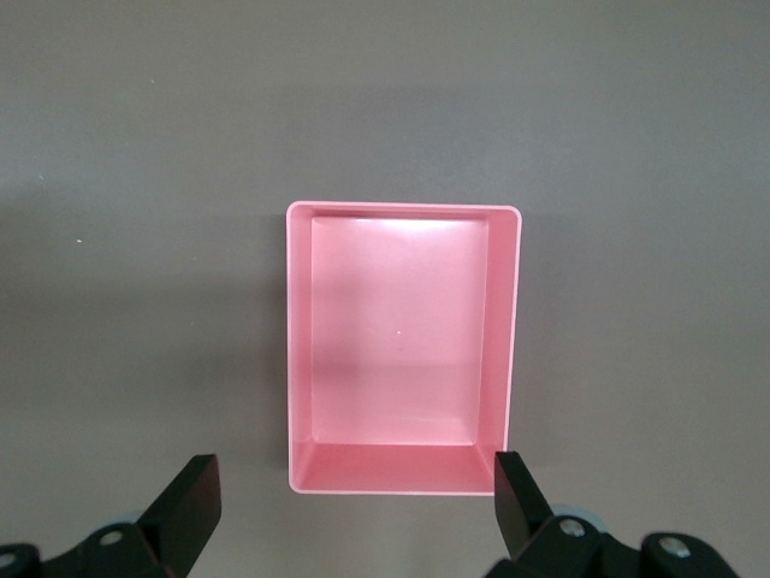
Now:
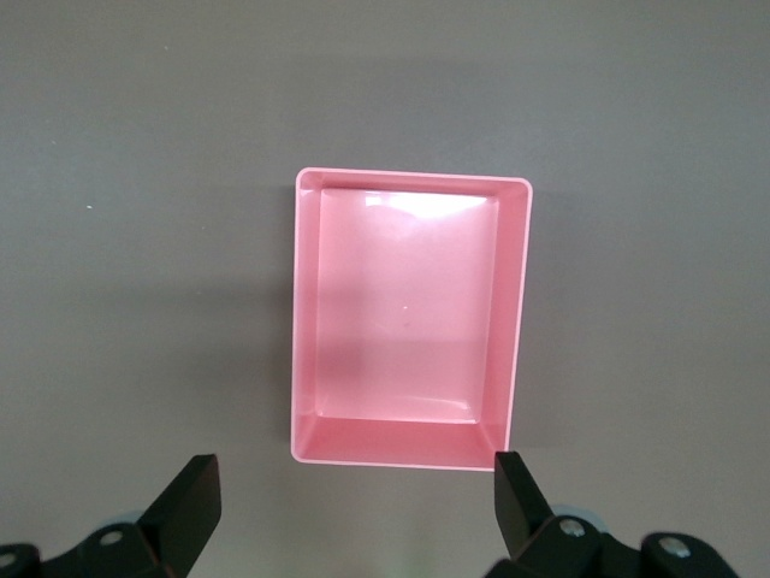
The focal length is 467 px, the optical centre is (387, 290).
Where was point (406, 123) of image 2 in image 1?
[394, 150]
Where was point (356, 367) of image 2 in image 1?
[352, 393]
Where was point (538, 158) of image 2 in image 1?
[526, 181]
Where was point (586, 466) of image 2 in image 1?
[583, 483]
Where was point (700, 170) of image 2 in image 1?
[685, 189]
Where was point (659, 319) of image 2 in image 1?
[650, 336]
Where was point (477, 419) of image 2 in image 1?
[473, 441]
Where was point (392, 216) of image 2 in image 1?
[383, 242]
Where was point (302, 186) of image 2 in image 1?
[293, 218]
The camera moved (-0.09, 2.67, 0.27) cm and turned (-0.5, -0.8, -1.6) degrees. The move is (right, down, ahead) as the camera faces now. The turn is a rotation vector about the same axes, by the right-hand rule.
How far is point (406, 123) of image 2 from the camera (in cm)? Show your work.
Match in image 1: (394, 150)
Lens distortion: small
Without the rotation = (394, 150) rotated by (0.5, 0.8, 1.6) degrees = (405, 146)
Parallax in y = 146 - 123 = 23 px
Pixels from centre = 146 - 290 = -144 px
Depth = (focal length * move down - pixels from centre * move ahead) / parallax = (467 * 2.67 - (-144) * 0.27) / 23 = (1246.89 - (-38.88)) / 23 = 1285.77 / 23 = 55.9 cm
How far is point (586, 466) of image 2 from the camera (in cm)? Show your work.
Match in image 1: (583, 483)
Lens distortion: small
Without the rotation = (583, 483) rotated by (0.5, 0.8, 1.6) degrees = (585, 485)
Parallax in y = 485 - 466 = 19 px
Pixels from centre = 485 - 290 = 195 px
Depth = (focal length * move down - pixels from centre * move ahead) / parallax = (467 * 2.67 - 195 * 0.27) / 19 = (1246.89 - 52.65) / 19 = 1194.24 / 19 = 62.9 cm
